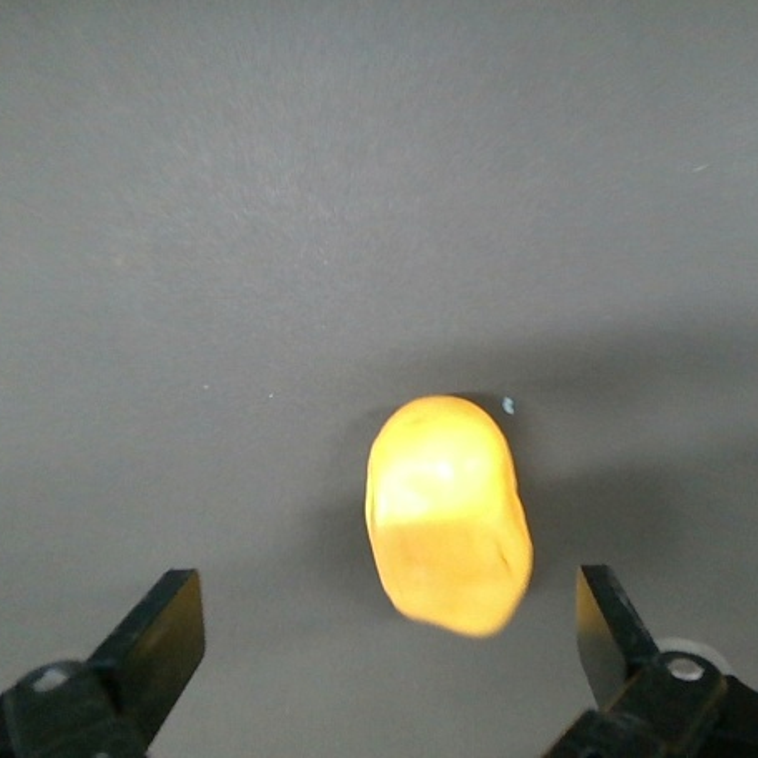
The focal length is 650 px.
Input: Tool tip moves 0.03 meters along its heading. Still short of the potato at column 447, row 514 afterwards? Write 1 for yes and 0 for no.
Output: 1
